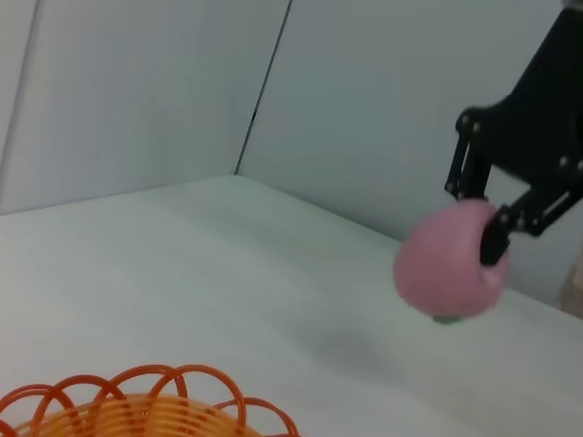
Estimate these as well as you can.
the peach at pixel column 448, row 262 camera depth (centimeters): 42
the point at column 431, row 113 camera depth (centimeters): 84
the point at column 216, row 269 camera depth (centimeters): 61
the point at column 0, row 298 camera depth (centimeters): 46
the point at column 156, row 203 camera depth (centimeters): 72
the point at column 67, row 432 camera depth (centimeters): 31
